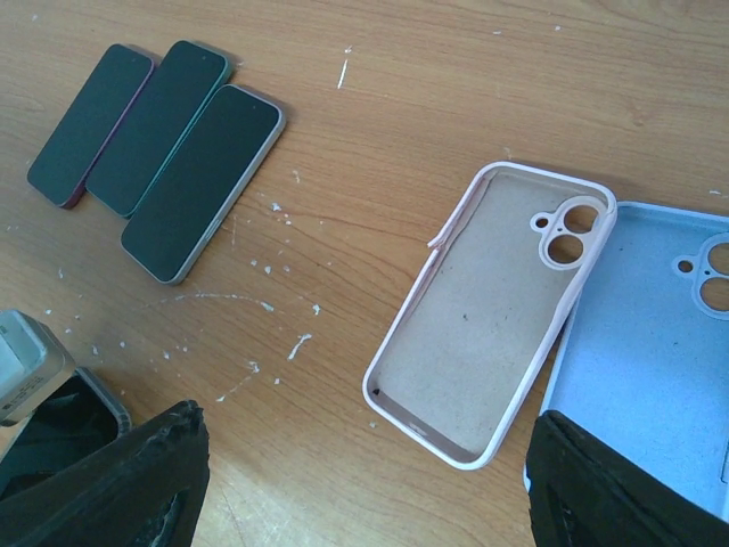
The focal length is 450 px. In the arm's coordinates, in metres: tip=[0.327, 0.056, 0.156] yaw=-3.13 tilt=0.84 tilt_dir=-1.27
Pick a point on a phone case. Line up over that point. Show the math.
Phone case: pixel (453, 367)
Spot straight below the gripper: (456, 418)
Offset right in the picture ~ 0.000 m
Offset up in the picture ~ 0.024 m
Picture right, in the arm's axes = (cos(yaw), sin(yaw)) = (cos(-3.13), sin(-3.13)) = (-1.000, -0.012)
Picture up, in the arm's axes = (-sin(yaw), cos(yaw)) = (0.012, -1.000)
Move = offset right * picture right + offset up * picture up = 0.000 * (-1.000, -0.012) + 0.024 * (0.012, -1.000) = (0.000, -0.024) m
Goal = tip + move = (0.327, 0.056) + (0.000, -0.024) = (0.327, 0.032) m
Length of the move = sqrt(0.000**2 + (-0.024)**2) = 0.024 m
Already lined up (within 0.02 m)? 0.024 >= 0.02, so no
